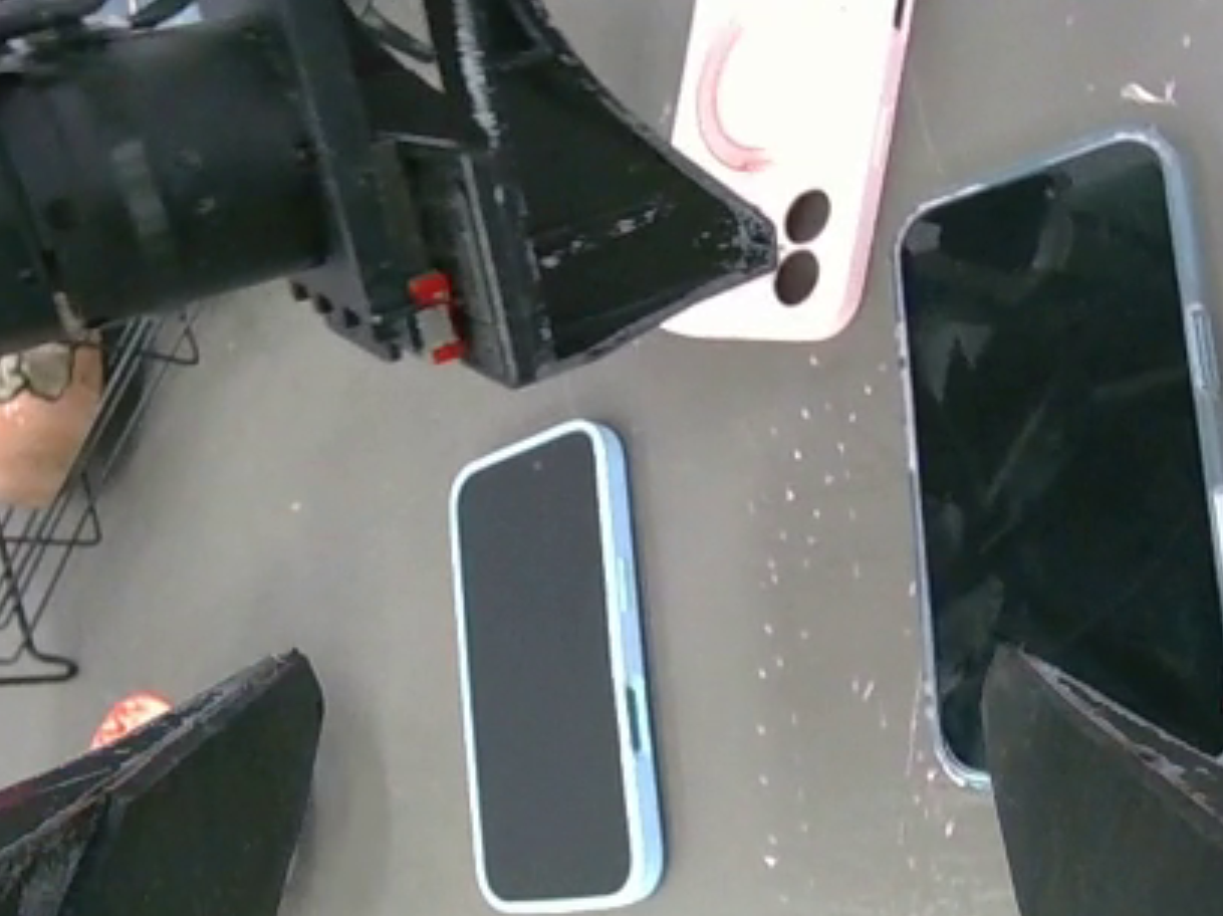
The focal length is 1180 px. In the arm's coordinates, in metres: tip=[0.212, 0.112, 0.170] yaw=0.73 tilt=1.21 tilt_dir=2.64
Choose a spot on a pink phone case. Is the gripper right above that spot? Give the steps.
Pink phone case: at (796, 43)
Where the gripper would land: (1130, 719)
Gap right in the image ≈ -0.075 m
Gap up in the image ≈ 0.194 m
Image right, in the arm's axes = (cos(yaw), sin(yaw)) = (cos(0.73), sin(0.73)) = (0.745, 0.667)
Image up, in the arm's axes = (-sin(yaw), cos(yaw)) = (-0.667, 0.745)
Move = gap right × image right + gap up × image up = -0.075 × (0.745, 0.667) + 0.194 × (-0.667, 0.745) = (-0.185, 0.095) m
New position = tip + move = (0.212, 0.112) + (-0.185, 0.095) = (0.027, 0.207) m
Distance to move = √((-0.185)² + 0.095²) = 0.208 m
Lined up (within 0.02 m)? 0.208 ≥ 0.02, so no
